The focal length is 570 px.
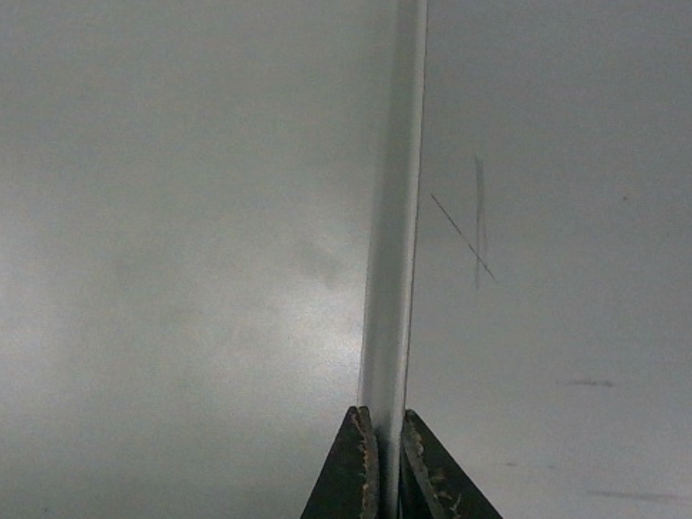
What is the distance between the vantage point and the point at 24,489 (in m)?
0.110

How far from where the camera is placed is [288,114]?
0.134 meters

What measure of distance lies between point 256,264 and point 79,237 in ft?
0.147

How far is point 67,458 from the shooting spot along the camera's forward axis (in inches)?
4.34

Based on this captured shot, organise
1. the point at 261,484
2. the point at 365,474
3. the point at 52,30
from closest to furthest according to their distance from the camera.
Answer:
the point at 365,474 → the point at 261,484 → the point at 52,30

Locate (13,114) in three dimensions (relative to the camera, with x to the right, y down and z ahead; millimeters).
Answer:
(-90, -39, 153)

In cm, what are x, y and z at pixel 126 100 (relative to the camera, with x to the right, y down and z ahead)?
(-5.5, -4.0, 14.5)

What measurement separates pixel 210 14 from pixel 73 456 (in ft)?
0.368

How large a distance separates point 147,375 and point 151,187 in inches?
1.76

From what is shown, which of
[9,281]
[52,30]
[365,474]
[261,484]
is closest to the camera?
[365,474]

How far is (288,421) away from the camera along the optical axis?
0.106 m

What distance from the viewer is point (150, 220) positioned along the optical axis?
129 mm

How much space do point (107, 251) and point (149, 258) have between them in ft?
0.035

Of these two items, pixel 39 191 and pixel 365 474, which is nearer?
pixel 365 474

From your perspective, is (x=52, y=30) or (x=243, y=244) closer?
(x=243, y=244)

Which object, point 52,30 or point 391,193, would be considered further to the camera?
point 52,30

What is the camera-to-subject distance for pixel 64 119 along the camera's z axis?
0.488 feet

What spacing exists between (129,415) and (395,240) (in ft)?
0.213

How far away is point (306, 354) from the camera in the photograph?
0.110m

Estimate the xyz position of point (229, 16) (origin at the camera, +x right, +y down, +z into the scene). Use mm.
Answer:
(-30, -62, 149)

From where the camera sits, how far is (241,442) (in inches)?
4.16

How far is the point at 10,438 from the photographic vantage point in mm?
114
